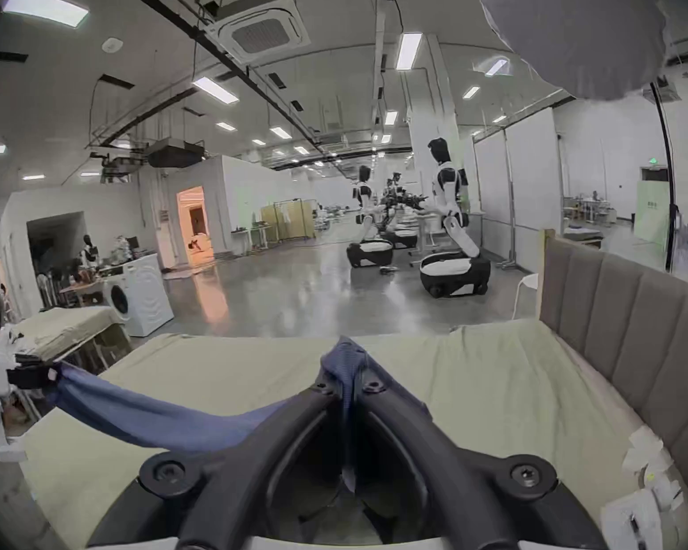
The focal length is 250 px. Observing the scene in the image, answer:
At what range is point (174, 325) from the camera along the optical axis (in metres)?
2.587

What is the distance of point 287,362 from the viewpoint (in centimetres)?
88.4

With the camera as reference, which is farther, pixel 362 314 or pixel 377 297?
pixel 377 297

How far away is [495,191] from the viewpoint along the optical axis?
9.649 ft

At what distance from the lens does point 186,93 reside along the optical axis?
3.289 metres

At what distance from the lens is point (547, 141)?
5.271 feet

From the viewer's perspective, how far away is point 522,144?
2069 mm

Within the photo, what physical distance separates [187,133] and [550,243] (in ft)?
30.634

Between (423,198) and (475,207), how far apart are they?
7.385ft

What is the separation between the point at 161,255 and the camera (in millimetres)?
6343

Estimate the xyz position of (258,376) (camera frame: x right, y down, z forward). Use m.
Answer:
(-0.302, 0.359, 0.816)

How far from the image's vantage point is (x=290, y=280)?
3.856 metres

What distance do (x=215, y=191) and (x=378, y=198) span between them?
508.1 cm

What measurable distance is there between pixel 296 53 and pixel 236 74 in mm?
2538

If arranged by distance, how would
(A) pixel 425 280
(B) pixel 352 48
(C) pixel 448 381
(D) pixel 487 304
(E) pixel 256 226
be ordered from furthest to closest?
(E) pixel 256 226 > (B) pixel 352 48 > (A) pixel 425 280 > (D) pixel 487 304 > (C) pixel 448 381

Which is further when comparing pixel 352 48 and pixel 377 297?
pixel 352 48

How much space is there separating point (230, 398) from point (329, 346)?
432 millimetres

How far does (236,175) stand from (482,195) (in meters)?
6.645

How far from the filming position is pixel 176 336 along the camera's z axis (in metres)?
1.179

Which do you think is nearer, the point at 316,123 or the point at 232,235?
the point at 232,235

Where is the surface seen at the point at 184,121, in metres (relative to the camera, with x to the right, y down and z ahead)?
(-5.256, -4.953, 6.109)

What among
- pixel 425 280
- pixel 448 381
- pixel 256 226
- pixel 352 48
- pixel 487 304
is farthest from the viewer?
pixel 256 226

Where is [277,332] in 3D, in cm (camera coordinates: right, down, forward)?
(-61.6, 52.9, 223.0)
